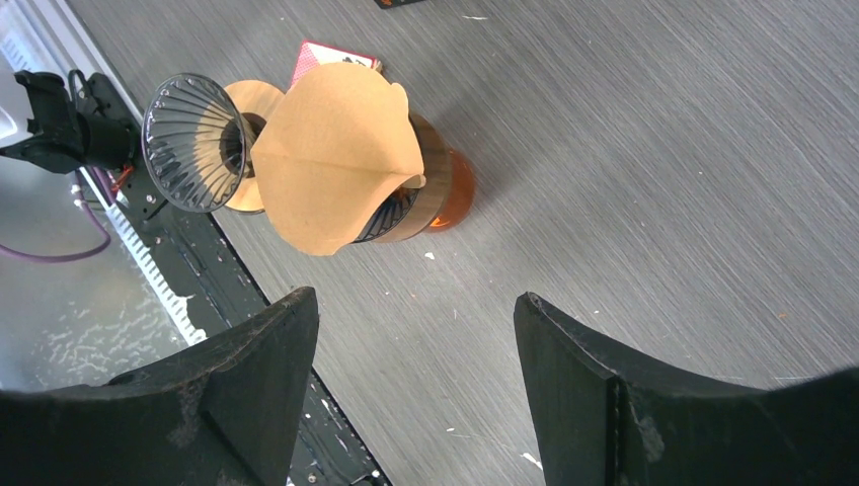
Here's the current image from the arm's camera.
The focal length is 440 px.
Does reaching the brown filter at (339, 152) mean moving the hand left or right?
left
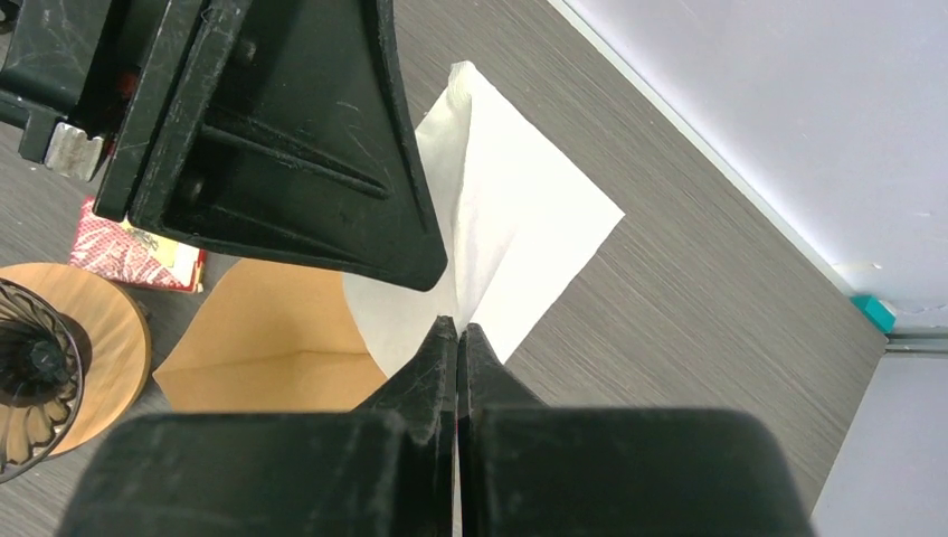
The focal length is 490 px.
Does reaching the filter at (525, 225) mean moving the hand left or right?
right
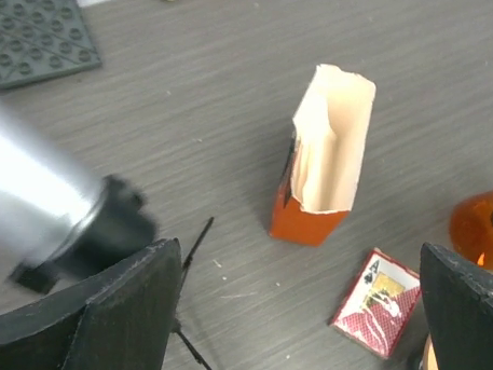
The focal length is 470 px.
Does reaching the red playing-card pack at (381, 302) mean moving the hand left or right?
right
